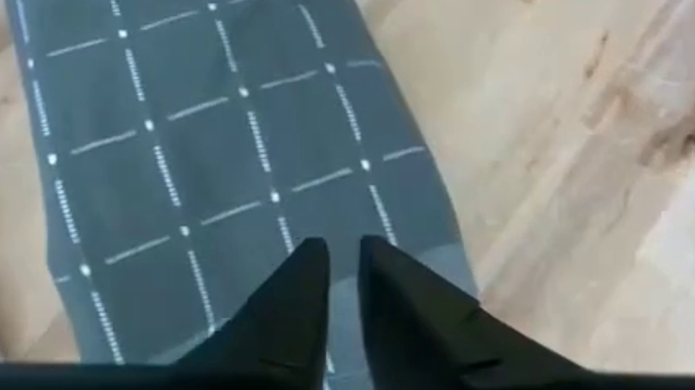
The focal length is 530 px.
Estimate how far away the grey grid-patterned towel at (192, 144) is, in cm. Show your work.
True span ≈ 12.7 cm
Opposite edges: (42, 172), (403, 106)
Span in pixels = √((403 − 42)² + (172 − 106)²) = 367 px
Depth = focal length × true span ÷ span in pixels = 530 × 12.7 ÷ 367 = 18.3 cm
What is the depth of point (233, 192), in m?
0.174
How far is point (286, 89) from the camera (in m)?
0.187
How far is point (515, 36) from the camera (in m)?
0.232
